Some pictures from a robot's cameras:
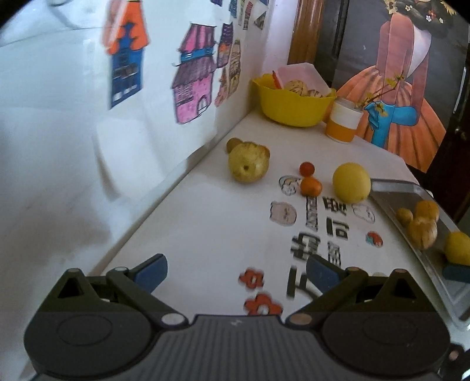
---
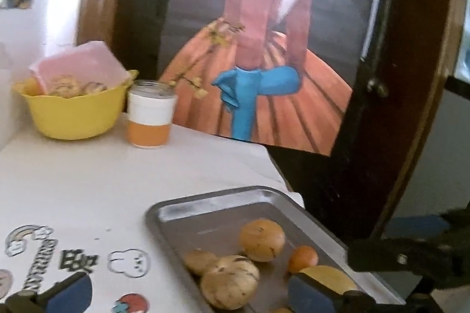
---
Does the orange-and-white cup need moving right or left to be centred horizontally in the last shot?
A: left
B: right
B
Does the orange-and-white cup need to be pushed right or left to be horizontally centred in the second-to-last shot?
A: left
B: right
A
